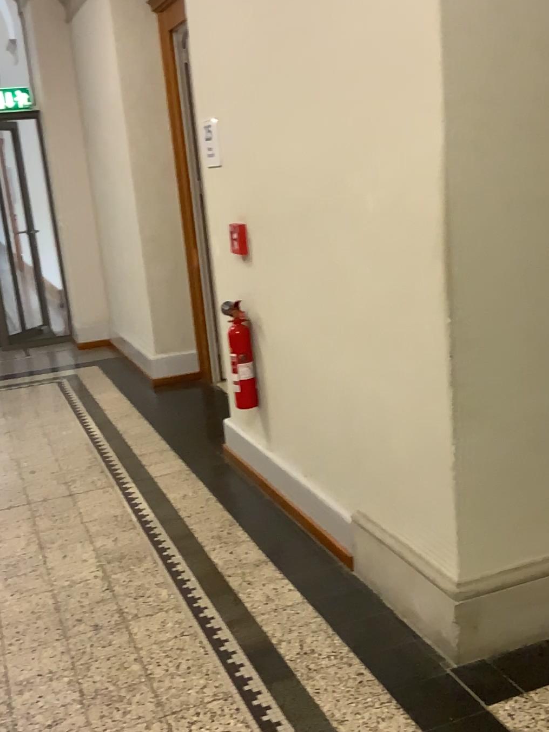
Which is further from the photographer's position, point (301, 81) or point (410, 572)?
point (301, 81)

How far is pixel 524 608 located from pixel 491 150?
1374mm

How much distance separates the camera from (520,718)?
7.46ft

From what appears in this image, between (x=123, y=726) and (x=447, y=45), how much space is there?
2.04 m

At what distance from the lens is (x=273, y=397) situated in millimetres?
3834

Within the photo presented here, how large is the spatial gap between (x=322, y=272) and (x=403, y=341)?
0.63 meters

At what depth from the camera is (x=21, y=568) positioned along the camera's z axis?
3.50m

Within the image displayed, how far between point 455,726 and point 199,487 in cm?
216

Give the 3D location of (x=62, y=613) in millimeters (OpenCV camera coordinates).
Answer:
(-763, 889, 3092)

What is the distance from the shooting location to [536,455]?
2576 mm

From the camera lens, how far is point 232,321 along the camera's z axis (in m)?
4.02

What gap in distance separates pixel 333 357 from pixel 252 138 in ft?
3.45

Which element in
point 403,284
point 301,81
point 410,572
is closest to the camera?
point 403,284

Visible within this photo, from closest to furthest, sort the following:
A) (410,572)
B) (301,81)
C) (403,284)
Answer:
1. (403,284)
2. (410,572)
3. (301,81)

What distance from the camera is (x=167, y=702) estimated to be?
250 cm

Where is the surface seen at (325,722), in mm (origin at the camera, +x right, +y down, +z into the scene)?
(140, 975, 2333)

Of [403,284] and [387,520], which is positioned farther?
[387,520]

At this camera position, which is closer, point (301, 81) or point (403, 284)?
point (403, 284)

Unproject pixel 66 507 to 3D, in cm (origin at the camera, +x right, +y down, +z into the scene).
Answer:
(-99, 68, 411)

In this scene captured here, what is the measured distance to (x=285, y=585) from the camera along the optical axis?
3.14 meters

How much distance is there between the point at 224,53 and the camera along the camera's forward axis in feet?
12.4

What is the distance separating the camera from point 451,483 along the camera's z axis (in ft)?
8.14

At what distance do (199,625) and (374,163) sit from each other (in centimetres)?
162
